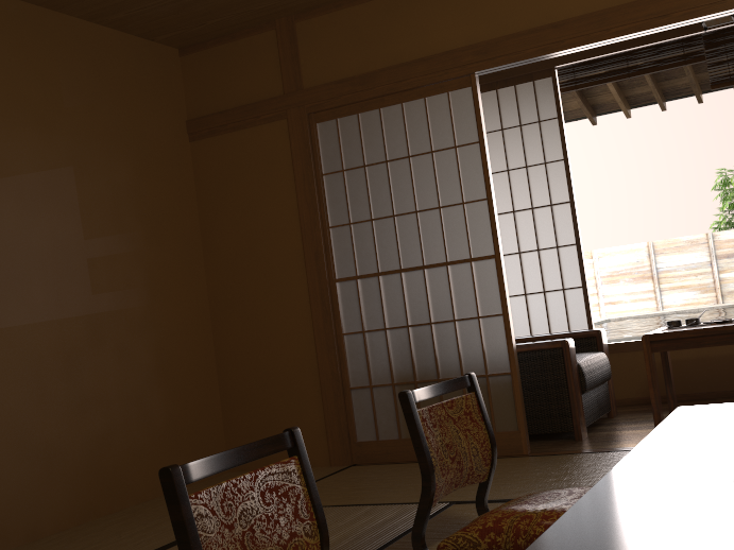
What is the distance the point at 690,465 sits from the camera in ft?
6.91

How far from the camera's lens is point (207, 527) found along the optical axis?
1.87 m

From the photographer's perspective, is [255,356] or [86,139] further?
[255,356]

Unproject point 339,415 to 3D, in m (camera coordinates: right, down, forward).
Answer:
(-0.15, 0.76, 5.13)

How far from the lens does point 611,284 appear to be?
39.9 ft

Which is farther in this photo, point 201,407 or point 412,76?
point 201,407

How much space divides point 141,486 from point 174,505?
317 centimetres

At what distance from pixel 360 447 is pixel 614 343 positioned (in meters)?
1.99

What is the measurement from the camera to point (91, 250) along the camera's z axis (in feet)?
15.5

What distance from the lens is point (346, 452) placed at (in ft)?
16.8

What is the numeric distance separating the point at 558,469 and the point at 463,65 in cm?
205

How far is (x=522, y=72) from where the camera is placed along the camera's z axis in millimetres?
6349

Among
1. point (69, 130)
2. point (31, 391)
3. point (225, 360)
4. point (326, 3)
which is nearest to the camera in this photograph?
point (31, 391)

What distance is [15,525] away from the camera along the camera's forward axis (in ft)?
13.5

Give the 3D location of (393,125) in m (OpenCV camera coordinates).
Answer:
(0.25, -1.41, 8.83)

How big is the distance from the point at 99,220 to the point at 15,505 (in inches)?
57.2

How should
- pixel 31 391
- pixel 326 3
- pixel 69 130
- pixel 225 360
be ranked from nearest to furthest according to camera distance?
pixel 31 391 → pixel 69 130 → pixel 326 3 → pixel 225 360

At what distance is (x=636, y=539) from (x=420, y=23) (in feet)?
12.3

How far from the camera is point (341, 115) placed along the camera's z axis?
5.13 metres

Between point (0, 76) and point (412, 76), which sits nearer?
point (0, 76)

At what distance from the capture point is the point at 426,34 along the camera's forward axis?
191 inches

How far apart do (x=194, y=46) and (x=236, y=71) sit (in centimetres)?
34

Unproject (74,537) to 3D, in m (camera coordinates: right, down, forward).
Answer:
(-1.26, 1.14, 4.14)
